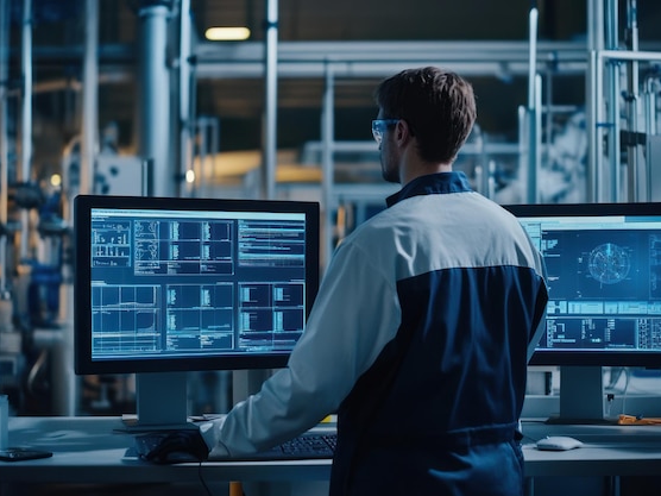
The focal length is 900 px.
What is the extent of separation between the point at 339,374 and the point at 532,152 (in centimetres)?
335

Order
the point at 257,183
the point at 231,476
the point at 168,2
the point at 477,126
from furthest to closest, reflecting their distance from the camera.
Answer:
the point at 257,183 → the point at 477,126 → the point at 168,2 → the point at 231,476

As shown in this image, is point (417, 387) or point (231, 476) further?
point (231, 476)

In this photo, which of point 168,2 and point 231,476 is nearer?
point 231,476

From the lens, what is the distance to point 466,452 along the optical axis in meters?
1.18

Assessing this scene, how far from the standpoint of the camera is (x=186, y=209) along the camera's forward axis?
167 centimetres

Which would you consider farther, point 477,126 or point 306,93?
point 306,93

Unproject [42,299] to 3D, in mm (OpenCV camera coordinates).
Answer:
(-1908, 338, 5962)

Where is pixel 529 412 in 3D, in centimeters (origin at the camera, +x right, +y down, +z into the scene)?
(43, 35, 194)

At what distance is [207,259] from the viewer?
1682 mm

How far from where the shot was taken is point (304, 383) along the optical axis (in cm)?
117

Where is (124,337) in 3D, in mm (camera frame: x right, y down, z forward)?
(-368, 159, 1610)

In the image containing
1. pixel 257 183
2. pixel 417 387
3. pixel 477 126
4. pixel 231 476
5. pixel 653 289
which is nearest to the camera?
pixel 417 387

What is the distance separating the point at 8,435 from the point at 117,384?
4061 millimetres

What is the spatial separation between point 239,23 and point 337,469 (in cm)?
661

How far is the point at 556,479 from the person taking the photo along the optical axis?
1.96 metres

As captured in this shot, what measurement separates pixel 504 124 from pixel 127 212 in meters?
6.67

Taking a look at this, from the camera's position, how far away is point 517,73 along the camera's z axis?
21.4 feet

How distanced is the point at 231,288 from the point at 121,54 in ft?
17.9

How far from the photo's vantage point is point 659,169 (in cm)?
252

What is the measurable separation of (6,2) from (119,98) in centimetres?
160

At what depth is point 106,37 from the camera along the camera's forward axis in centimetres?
724

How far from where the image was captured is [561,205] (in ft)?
5.82
